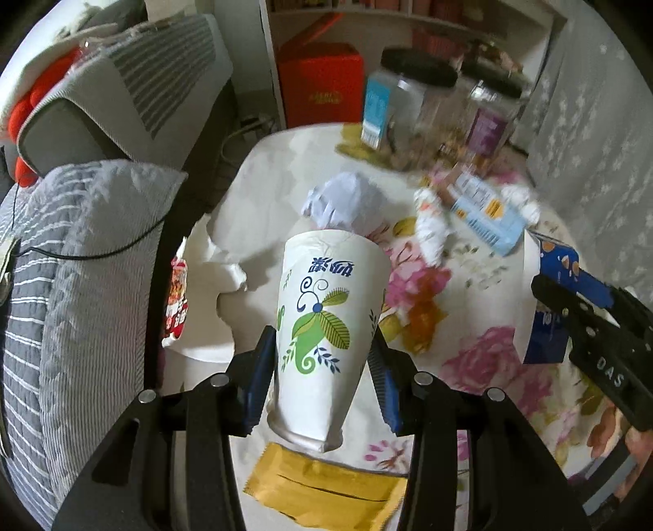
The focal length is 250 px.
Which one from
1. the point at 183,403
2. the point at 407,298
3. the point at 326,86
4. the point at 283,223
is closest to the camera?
the point at 183,403

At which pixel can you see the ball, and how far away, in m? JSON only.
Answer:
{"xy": [347, 204], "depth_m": 0.215}

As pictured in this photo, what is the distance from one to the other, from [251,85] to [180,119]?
0.60 meters

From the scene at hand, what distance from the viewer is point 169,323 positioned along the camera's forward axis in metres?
0.21

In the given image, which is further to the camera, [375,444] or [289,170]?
[289,170]

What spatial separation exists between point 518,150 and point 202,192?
48.42 inches

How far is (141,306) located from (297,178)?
0.829 ft

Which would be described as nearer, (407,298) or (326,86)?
(407,298)

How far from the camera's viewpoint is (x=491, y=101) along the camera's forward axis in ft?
0.70

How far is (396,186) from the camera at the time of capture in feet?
1.01

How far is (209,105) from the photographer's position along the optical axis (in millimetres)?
556

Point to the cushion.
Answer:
(82, 286)

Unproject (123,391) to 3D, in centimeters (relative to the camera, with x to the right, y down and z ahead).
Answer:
(-18.9, 11.7, 16.3)

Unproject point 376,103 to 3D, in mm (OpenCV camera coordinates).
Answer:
(67, -206, 256)

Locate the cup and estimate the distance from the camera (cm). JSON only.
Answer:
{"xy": [327, 327], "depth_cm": 8.2}

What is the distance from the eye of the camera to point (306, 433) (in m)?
0.07

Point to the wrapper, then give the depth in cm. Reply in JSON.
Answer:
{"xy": [327, 486], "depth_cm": 15.3}

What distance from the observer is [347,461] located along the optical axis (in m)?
0.17

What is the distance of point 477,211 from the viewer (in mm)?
257

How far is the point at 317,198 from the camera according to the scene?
21.9 centimetres

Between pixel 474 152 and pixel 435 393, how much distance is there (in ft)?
1.16
